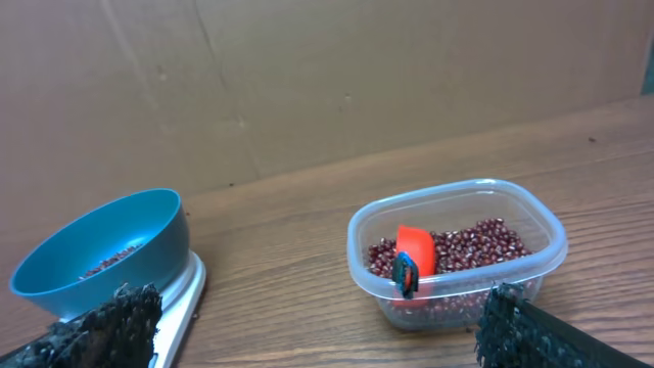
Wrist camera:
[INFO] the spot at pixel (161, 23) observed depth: 50.9 centimeters
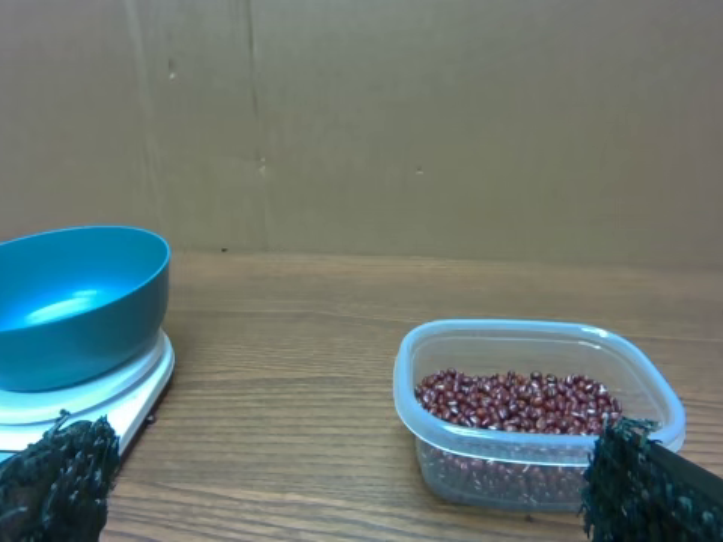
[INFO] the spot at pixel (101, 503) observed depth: 9.0 centimeters
